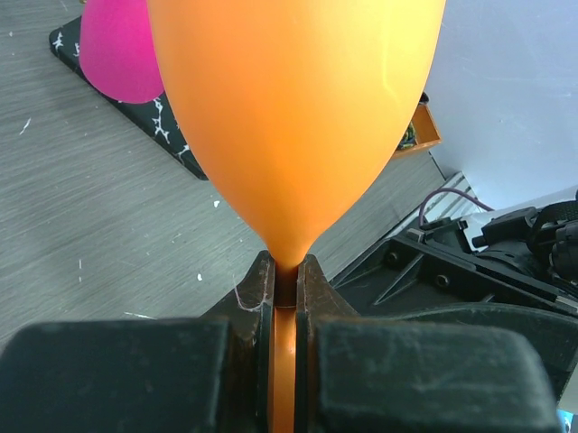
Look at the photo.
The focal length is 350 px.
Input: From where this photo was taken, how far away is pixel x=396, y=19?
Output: 74 mm or so.
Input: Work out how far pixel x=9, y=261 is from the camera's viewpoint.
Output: 367 mm.
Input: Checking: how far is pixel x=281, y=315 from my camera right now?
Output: Estimated at 112 mm.
